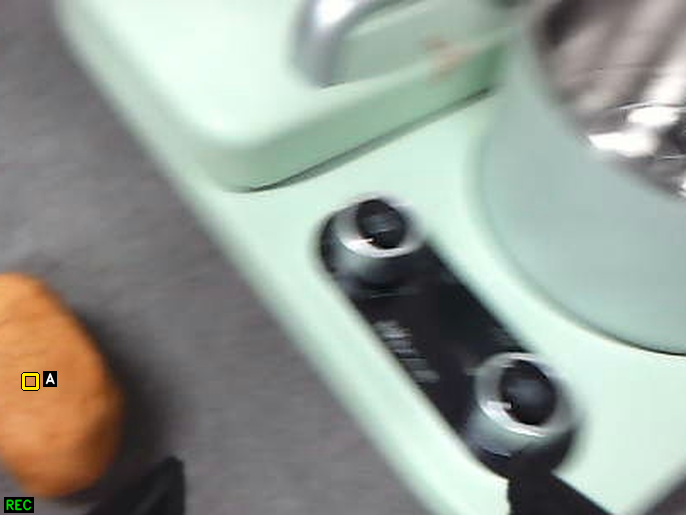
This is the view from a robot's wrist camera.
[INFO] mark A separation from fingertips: 199 millimetres
